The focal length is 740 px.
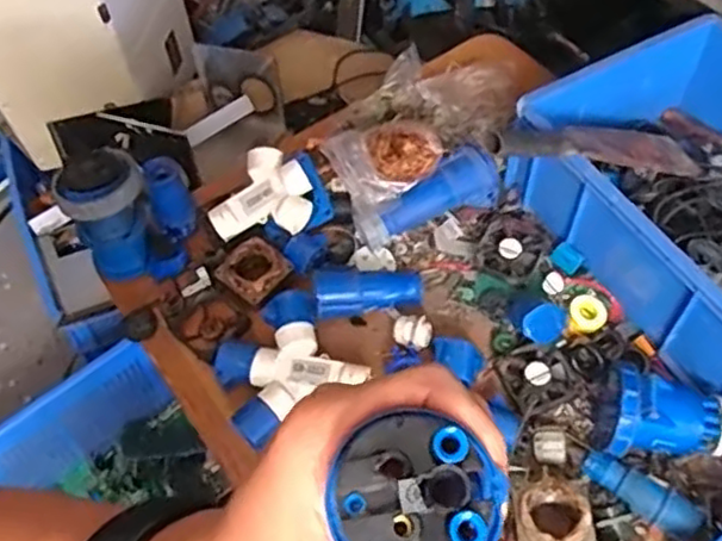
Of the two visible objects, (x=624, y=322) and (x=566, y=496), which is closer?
(x=566, y=496)

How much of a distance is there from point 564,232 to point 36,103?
1.101 m

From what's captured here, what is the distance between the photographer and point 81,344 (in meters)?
1.589

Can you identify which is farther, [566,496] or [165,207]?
[165,207]

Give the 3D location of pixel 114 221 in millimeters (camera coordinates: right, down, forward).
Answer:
(-324, -66, 972)

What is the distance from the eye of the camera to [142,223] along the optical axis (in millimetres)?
1003

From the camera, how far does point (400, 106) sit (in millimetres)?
1235

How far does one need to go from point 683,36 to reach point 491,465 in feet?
3.253

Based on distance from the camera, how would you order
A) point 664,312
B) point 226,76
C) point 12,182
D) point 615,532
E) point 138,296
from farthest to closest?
1. point 12,182
2. point 226,76
3. point 138,296
4. point 664,312
5. point 615,532

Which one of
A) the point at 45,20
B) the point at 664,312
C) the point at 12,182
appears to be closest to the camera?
the point at 664,312

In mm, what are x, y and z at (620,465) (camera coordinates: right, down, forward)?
(291, 218, 852)

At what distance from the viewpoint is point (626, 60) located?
3.345 ft

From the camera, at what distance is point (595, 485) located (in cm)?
86.4

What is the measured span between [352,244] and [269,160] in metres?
0.166

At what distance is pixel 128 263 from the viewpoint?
1.046 meters

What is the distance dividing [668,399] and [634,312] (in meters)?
0.164

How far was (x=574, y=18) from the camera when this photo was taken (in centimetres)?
196.4

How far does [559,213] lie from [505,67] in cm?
32.2

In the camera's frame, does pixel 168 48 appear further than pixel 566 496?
Yes

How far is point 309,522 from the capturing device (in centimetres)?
22.9

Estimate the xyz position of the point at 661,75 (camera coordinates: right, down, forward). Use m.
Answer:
(0.438, -0.285, 1.077)

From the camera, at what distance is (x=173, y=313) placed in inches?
40.44

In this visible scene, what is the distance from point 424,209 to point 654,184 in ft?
1.046
